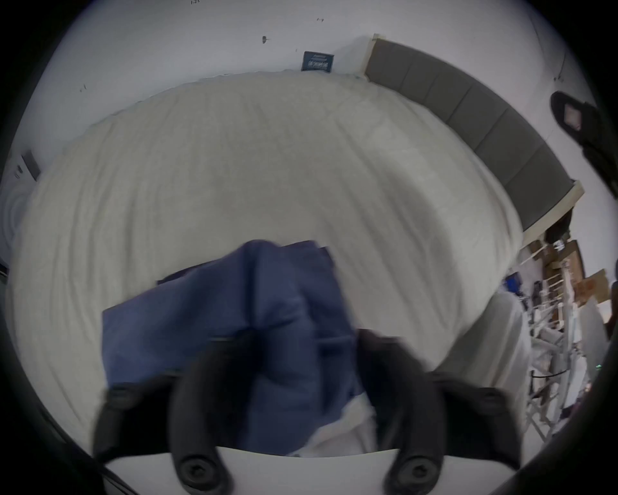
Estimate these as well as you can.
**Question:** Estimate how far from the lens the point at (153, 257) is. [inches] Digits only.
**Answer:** 5.9

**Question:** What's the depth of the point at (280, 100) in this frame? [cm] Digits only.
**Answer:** 32.9

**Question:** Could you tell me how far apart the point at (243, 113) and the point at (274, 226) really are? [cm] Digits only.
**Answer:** 26.4

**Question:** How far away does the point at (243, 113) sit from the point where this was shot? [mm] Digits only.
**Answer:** 278

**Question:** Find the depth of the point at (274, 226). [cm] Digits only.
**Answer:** 20.4

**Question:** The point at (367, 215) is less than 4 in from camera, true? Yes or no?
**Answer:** no

